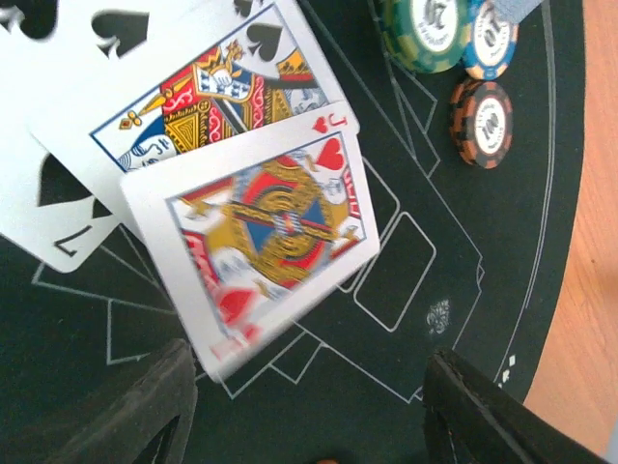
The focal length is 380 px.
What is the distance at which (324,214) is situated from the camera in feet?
0.451

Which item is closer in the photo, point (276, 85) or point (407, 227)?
point (276, 85)

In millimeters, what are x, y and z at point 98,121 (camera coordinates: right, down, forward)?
(-52, -27, 93)

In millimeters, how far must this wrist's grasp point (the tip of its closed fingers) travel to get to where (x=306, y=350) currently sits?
48

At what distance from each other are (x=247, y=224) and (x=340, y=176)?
41 millimetres

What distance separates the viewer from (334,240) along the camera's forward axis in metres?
0.141

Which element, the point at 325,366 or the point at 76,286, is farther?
the point at 325,366

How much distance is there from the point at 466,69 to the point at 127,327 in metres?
0.170

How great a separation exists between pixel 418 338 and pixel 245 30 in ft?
0.490

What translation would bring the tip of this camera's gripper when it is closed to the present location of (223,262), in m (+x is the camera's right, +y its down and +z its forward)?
(-0.028, -0.024, 0.021)

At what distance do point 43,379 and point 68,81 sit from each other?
7.3 centimetres

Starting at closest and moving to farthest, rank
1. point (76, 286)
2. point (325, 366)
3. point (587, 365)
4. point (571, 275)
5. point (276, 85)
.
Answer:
point (76, 286), point (276, 85), point (325, 366), point (571, 275), point (587, 365)

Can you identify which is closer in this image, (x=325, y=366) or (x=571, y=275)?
(x=325, y=366)

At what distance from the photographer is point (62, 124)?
8.9 cm

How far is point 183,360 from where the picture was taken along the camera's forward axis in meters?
0.076

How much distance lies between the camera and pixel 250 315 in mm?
124

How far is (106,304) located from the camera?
9.9 cm

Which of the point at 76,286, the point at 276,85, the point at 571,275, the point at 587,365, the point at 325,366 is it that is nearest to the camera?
the point at 76,286

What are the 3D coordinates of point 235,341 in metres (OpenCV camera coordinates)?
(-0.024, 0.036, 0.122)

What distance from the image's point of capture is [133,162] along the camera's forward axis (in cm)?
9.9

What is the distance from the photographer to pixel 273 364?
13.3 centimetres

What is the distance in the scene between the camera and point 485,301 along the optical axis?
0.703 ft

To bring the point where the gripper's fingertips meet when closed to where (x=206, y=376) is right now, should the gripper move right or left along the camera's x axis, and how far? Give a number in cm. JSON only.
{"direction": "left", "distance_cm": 2.2}

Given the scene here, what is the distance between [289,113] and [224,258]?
52 mm

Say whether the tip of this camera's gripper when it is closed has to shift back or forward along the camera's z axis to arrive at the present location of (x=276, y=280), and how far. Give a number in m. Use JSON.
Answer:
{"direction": "forward", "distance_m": 0.033}

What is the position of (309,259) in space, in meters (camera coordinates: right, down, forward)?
(0.000, 0.010, 0.135)
